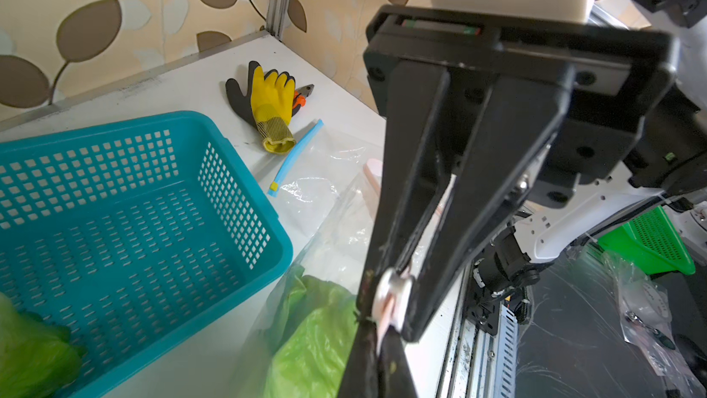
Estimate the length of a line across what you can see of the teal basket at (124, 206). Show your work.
True size ≈ 25.9 cm
Edges: (78, 129), (165, 352)
Apparent size = √((165 − 78)² + (352 − 129)²) = 239 px
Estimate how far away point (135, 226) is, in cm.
39.0
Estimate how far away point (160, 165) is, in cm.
41.7
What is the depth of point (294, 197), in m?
0.512
